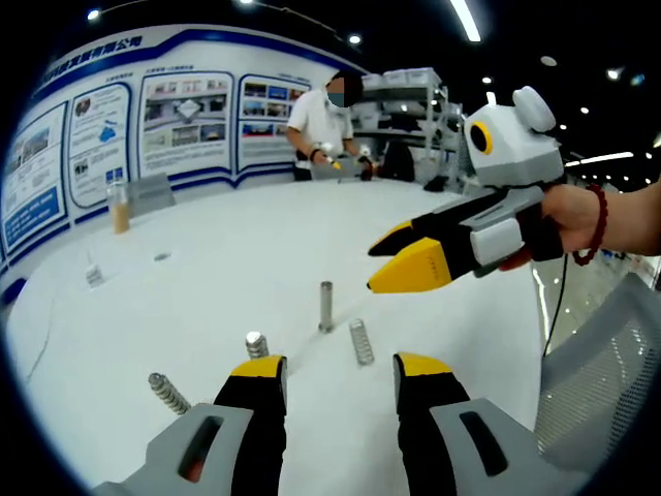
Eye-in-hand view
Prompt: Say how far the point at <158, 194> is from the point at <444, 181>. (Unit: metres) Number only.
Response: 2.07

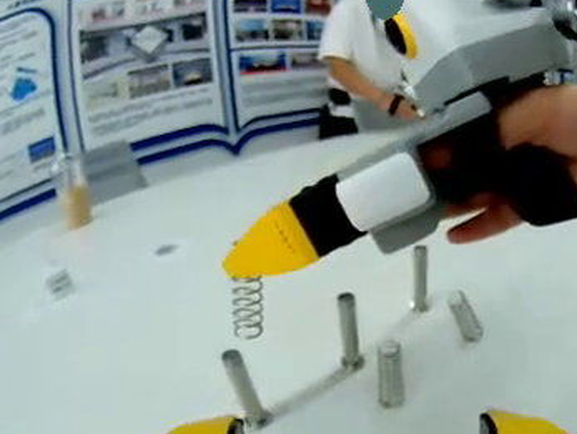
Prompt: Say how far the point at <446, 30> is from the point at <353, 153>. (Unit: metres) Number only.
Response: 0.90

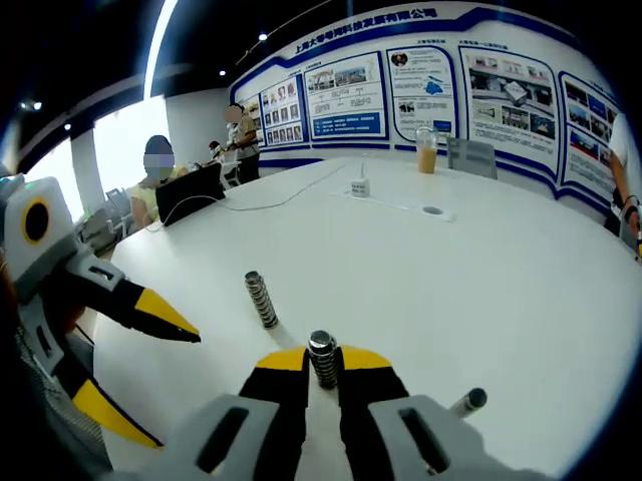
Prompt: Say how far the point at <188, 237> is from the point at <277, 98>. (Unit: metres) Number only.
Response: 3.35

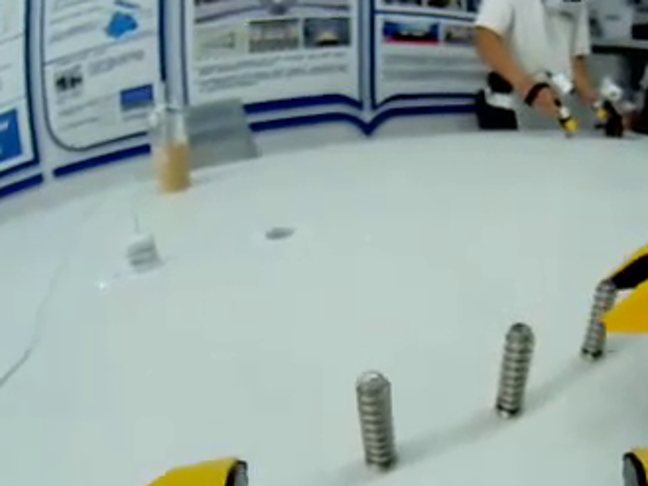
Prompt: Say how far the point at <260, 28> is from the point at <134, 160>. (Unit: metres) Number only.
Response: 0.92

